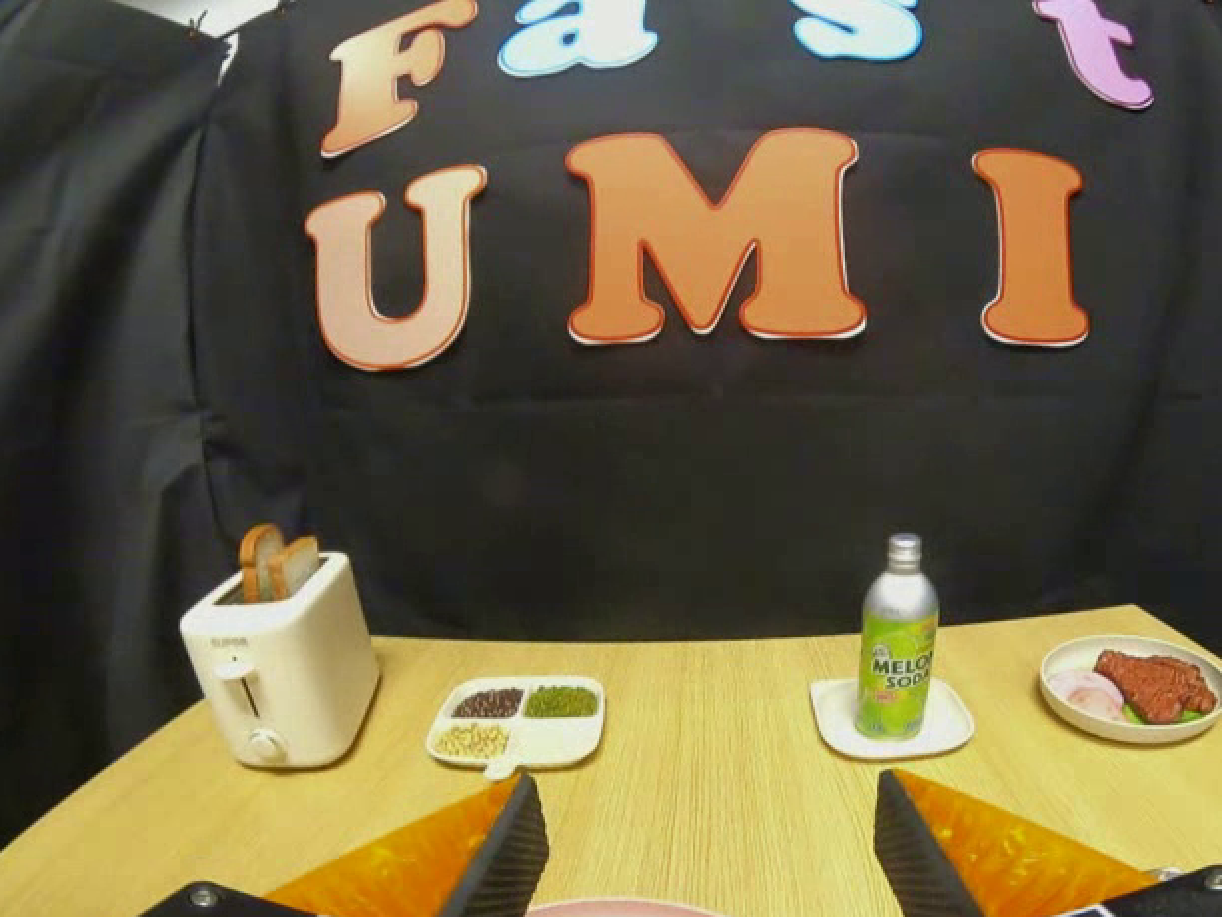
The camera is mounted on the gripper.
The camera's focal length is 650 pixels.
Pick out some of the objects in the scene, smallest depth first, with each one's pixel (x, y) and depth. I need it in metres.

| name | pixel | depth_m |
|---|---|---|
| white toaster | [288, 684] | 0.429 |
| red meat piece | [1157, 688] | 0.474 |
| green soda bottle | [901, 606] | 0.478 |
| white divided plate | [536, 744] | 0.497 |
| white divided plate | [947, 724] | 0.513 |
| colorful letter sign | [781, 208] | 0.695 |
| colorful letter sign | [1033, 304] | 0.709 |
| colorful letter sign | [354, 328] | 0.773 |

